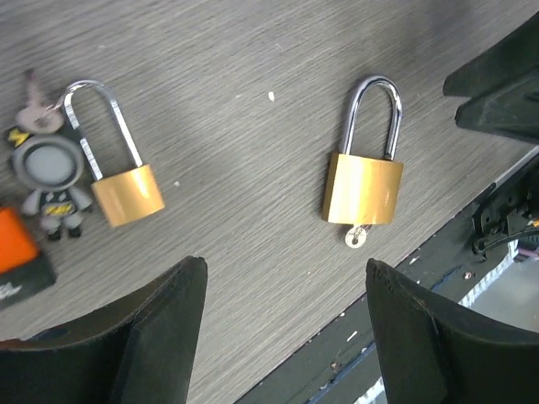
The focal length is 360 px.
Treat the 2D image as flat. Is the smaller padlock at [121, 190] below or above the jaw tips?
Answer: In the 2D image, the smaller padlock at [121, 190] is above the jaw tips.
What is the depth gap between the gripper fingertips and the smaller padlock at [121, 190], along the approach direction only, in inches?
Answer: The smaller padlock at [121, 190] is 2.0 inches ahead.
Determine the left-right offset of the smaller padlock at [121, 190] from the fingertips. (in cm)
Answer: Best guess: 8.6 centimetres to the left.
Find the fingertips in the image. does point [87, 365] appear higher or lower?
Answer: In the image, point [87, 365] appears lower than the fingertips.
